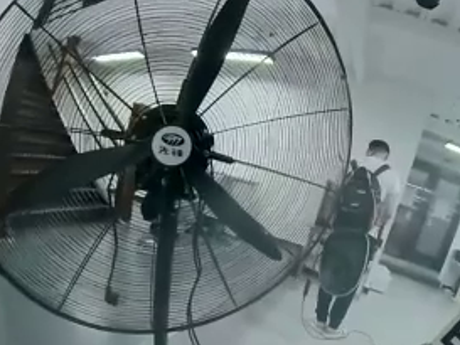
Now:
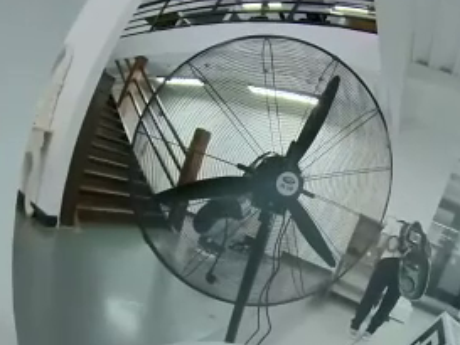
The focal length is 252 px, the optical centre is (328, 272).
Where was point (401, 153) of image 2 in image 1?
[365, 108]
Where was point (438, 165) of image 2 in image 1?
[409, 123]
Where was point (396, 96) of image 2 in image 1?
[358, 46]
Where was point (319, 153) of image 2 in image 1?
[229, 93]
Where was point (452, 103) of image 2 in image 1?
[421, 51]
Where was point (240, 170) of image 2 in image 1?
[105, 140]
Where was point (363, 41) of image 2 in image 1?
out of view
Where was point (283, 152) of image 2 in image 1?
[169, 98]
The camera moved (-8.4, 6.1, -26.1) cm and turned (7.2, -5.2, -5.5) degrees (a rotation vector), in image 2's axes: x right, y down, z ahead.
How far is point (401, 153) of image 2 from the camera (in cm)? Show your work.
Match in image 1: (365, 108)
Lens distortion: too large to triangulate
Depth ~ 344.3 cm
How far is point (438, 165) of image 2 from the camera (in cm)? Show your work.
Match in image 1: (409, 123)
Lens distortion: too large to triangulate
Depth ~ 334.9 cm
